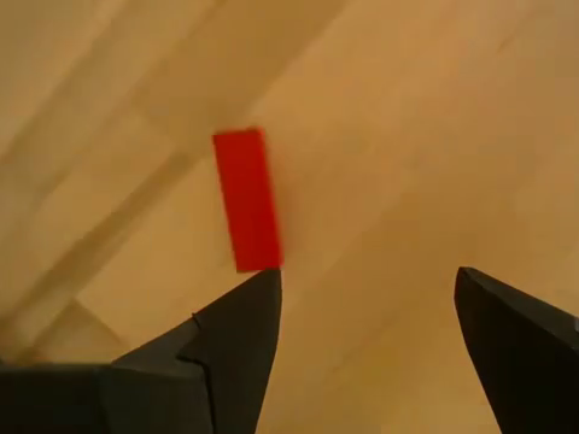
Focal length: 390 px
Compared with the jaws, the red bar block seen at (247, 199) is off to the left.
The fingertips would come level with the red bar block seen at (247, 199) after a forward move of 11.2 centimetres.
